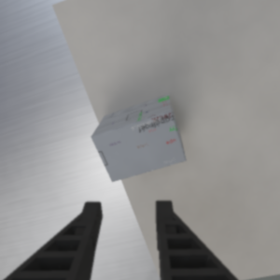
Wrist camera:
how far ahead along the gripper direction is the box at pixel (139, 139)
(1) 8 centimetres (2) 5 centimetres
1
